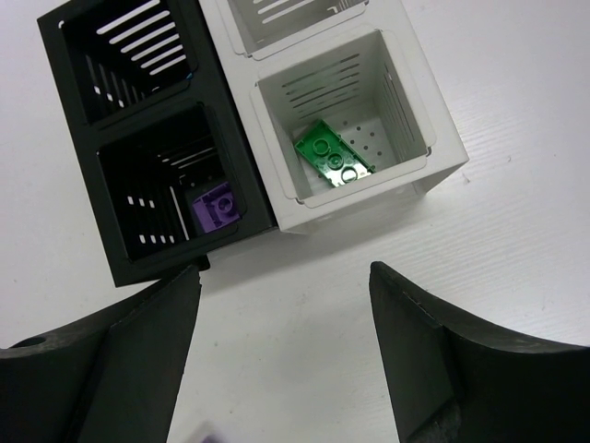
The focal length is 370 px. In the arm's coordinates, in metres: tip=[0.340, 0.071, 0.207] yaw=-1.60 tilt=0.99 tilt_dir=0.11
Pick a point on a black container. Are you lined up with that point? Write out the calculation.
Black container: at (159, 136)
Going straight down, the gripper lands at: (332, 266)
Gap right in the picture ≈ -0.100 m
Gap up in the picture ≈ 0.086 m
Picture right, in the arm's axes = (cos(yaw), sin(yaw)) = (cos(-1.60), sin(-1.60)) = (-0.029, -1.000)
Picture up, in the arm's axes = (-sin(yaw), cos(yaw)) = (1.000, -0.029)
Move = gap right × picture right + gap up × picture up = -0.100 × (-0.029, -1.000) + 0.086 × (1.000, -0.029) = (0.089, 0.098) m
Target = tip + move = (0.340, 0.071) + (0.089, 0.098) = (0.429, 0.169) m
Distance to move = √(0.089² + 0.098²) = 0.132 m
Lined up (within 0.02 m)? 0.132 ≥ 0.02, so no
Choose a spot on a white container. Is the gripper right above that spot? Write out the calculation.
White container: at (348, 68)
Going straight down, the gripper lands at: (332, 266)
Gap right in the picture ≈ 0.024 m
Gap up in the picture ≈ 0.126 m
Picture right, in the arm's axes = (cos(yaw), sin(yaw)) = (cos(-1.60), sin(-1.60)) = (-0.029, -1.000)
Picture up, in the arm's axes = (-sin(yaw), cos(yaw)) = (1.000, -0.029)
Move = gap right × picture right + gap up × picture up = 0.024 × (-0.029, -1.000) + 0.126 × (1.000, -0.029) = (0.125, -0.028) m
Target = tip + move = (0.340, 0.071) + (0.125, -0.028) = (0.465, 0.043) m
Distance to move = √(0.125² + (-0.028)²) = 0.128 m
Lined up (within 0.02 m)? 0.128 ≥ 0.02, so no
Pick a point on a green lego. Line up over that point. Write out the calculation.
Green lego: at (320, 147)
Going straight down, the gripper lands at: (332, 266)
Gap right in the picture ≈ -0.004 m
Gap up in the picture ≈ 0.097 m
Picture right, in the arm's axes = (cos(yaw), sin(yaw)) = (cos(-1.60), sin(-1.60)) = (-0.029, -1.000)
Picture up, in the arm's axes = (-sin(yaw), cos(yaw)) = (1.000, -0.029)
Move = gap right × picture right + gap up × picture up = -0.004 × (-0.029, -1.000) + 0.097 × (1.000, -0.029) = (0.097, 0.001) m
Target = tip + move = (0.340, 0.071) + (0.097, 0.001) = (0.437, 0.072) m
Distance to move = √(0.097² + 0.001²) = 0.097 m
Lined up already (within 0.02 m)? 0.097 ≥ 0.02, so no
